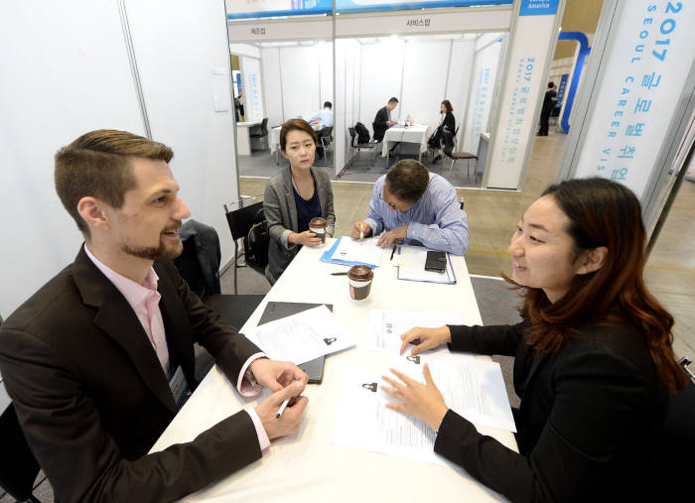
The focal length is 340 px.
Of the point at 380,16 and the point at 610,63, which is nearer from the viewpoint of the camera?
the point at 610,63

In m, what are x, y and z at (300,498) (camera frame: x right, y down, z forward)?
(-0.10, 0.53, 0.73)

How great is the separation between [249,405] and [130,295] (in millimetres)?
474

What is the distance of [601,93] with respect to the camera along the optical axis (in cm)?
274

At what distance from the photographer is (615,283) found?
79 centimetres

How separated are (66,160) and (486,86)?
803cm

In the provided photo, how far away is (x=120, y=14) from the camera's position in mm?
2076

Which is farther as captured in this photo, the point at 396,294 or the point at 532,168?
the point at 532,168

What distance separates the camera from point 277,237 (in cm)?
223

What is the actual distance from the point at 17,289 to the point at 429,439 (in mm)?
1995

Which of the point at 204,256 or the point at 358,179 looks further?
the point at 358,179

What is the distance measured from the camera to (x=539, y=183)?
6355 mm

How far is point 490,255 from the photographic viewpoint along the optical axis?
375 centimetres

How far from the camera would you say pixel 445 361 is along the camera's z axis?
1.10m

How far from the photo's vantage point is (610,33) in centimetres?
262

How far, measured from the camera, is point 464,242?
1902mm

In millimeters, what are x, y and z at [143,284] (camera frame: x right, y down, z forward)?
(-652, 105, 1082)

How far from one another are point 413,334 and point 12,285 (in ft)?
6.20

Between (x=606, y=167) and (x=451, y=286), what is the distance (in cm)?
212

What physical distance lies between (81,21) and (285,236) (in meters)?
1.58

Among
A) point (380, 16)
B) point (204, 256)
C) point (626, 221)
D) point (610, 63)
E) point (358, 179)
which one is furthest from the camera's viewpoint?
point (358, 179)

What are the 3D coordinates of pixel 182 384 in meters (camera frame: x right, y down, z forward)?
(-0.69, 0.56, 1.42)

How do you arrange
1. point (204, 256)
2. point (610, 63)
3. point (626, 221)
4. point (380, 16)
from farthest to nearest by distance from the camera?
1. point (380, 16)
2. point (610, 63)
3. point (204, 256)
4. point (626, 221)
